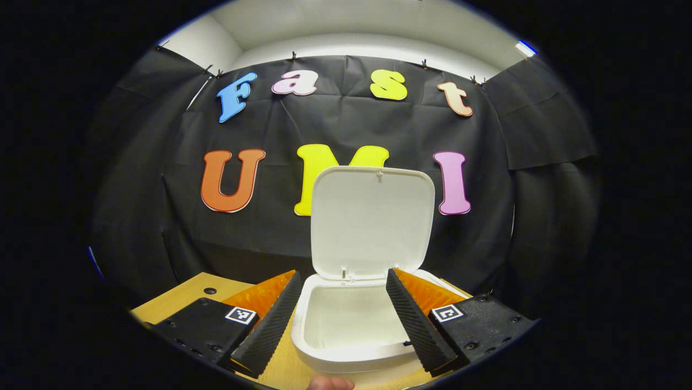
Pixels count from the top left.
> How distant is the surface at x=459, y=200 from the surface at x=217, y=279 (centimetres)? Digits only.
106.9
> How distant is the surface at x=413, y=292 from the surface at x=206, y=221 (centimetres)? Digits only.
75.5
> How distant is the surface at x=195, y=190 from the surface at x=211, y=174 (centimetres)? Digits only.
11.9
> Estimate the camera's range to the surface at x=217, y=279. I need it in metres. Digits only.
0.494
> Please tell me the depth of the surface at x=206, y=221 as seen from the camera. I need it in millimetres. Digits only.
538
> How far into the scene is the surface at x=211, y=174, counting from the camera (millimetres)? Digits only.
575
